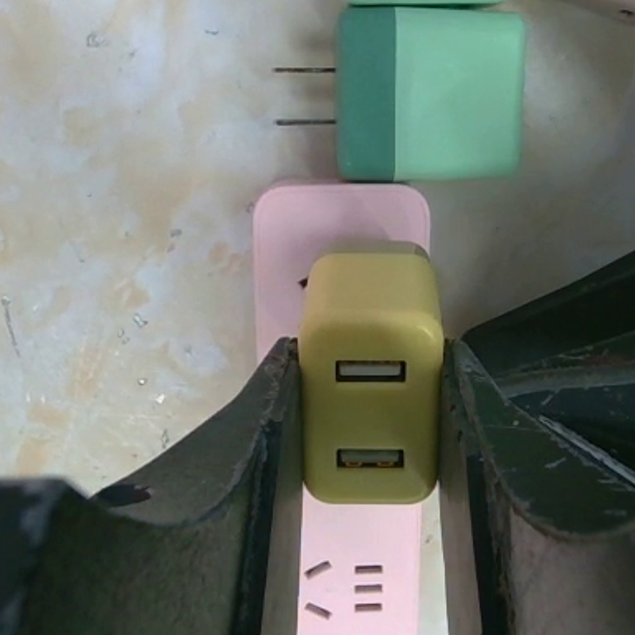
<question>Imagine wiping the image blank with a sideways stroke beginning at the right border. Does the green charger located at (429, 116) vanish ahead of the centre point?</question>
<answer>yes</answer>
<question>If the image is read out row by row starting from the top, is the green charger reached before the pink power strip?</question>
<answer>yes</answer>
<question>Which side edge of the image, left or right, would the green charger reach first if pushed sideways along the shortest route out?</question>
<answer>right</answer>
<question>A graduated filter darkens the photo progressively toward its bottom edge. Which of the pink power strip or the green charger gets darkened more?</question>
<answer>the pink power strip</answer>
